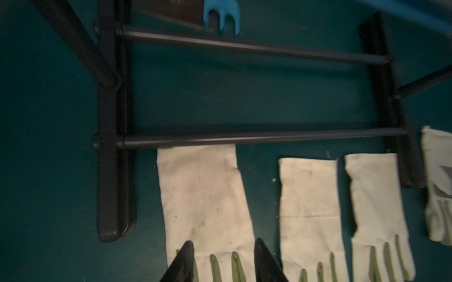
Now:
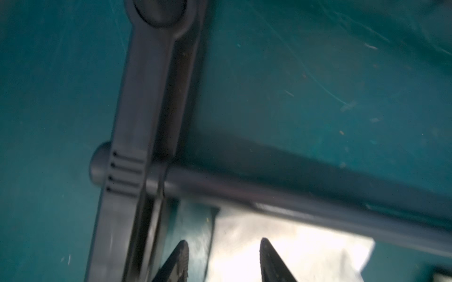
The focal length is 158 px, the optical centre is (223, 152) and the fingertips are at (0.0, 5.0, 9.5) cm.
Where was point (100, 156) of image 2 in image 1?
[95, 138]
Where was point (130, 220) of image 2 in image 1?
[113, 157]
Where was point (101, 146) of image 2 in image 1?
[94, 135]
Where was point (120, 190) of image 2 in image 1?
[106, 146]
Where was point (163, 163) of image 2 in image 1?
[122, 135]
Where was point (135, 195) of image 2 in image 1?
[113, 146]
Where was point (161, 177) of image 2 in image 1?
[122, 140]
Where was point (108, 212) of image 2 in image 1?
[102, 155]
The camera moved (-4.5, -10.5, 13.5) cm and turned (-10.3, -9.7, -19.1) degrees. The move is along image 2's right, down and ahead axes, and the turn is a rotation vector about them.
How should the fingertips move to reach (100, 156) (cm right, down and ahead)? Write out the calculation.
Same point in image 1: (95, 138)
Lens distortion: small
Without the rotation = (95, 138) rotated by (10.3, 9.7, 19.1) degrees = (144, 77)
Disparity in y = 77 − 156 = -79 px
Pixels from centre = 77 − 152 = -75 px
Depth = (focal length × move down − pixels from centre × move ahead) ÷ disparity = (158 × (-10.5) − (-75) × 13.5) ÷ (-79) = (-1659 − (-1012.5)) ÷ (-79) = -646.5 ÷ (-79) = 8.2 cm
Right of the camera = (x − centre x) × depth ÷ focal length = (100 − 223) × 8.2 ÷ 158 = -6.4 cm
Down from the camera = (y − centre y) × depth ÷ focal length = (156 − 152) × 8.2 ÷ 158 = 0.2 cm
From the fingertips = (right, down, depth) − fingertips = (-6.4, 0.2, 8.2) − (0.0, 5.0, 9.5) = (-6.4, -4.8, -1.3) cm
Between the fingers? no
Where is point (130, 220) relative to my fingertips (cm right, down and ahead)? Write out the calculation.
Same point in image 1: (113, 157)
Lens distortion: small
Without the rotation = (113, 157) rotated by (10.3, 9.7, 19.1) degrees = (155, 100)
Disparity in y = 100 − 220 = -120 px
Pixels from centre = 100 − 152 = -52 px
Depth = (focal length × move down − pixels from centre × move ahead) ÷ disparity = (158 × (-10.5) − (-52) × 13.5) ÷ (-120) = (-1659 − (-702)) ÷ (-120) = -957 ÷ (-120) = 8.0 cm
Right of the camera ≈ -4.7 cm
Down from the camera ≈ 3.2 cm
From the fingertips = (right, down, depth) − fingertips = (-4.7, 3.2, 8.0) − (0.0, 5.0, 9.5) = (-4.7, -1.8, -1.5) cm
Between the fingers? no
